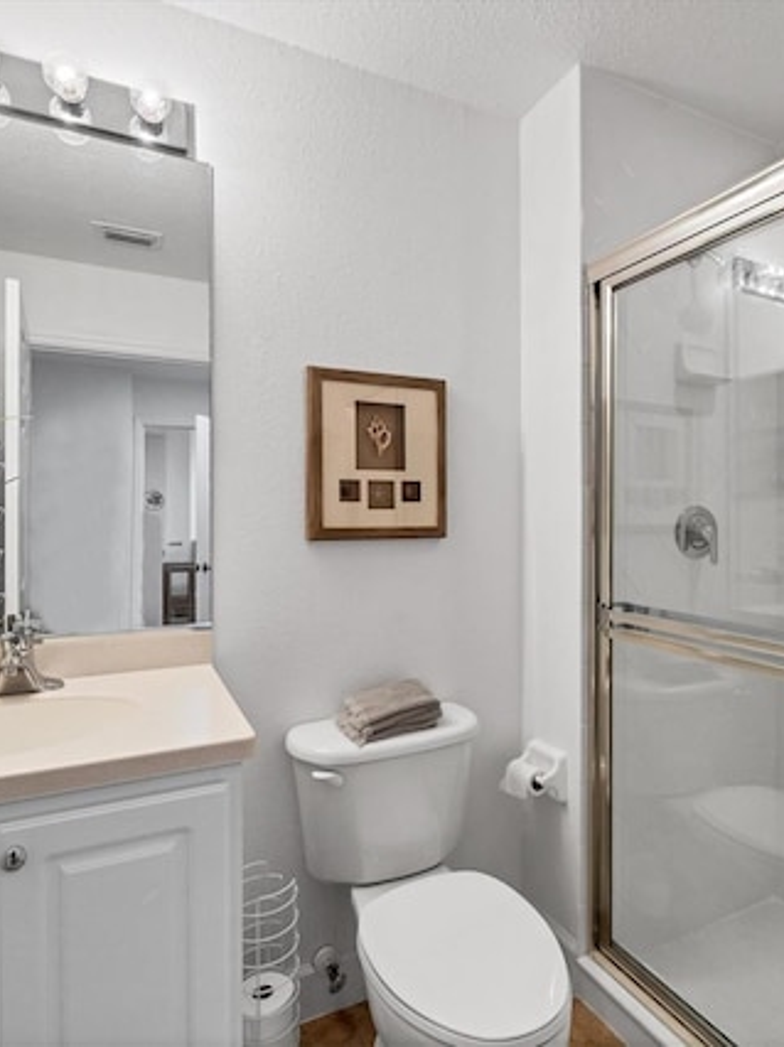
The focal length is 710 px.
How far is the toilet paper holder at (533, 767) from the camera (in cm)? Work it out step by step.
Endpoints: (500, 783), (565, 783)
Real size ~ 17.3 cm
Apparent size = 565 - 500 = 65 px
Depth = focal length * real size / apparent size = 710 * 17.3 / 65 = 189.0 cm
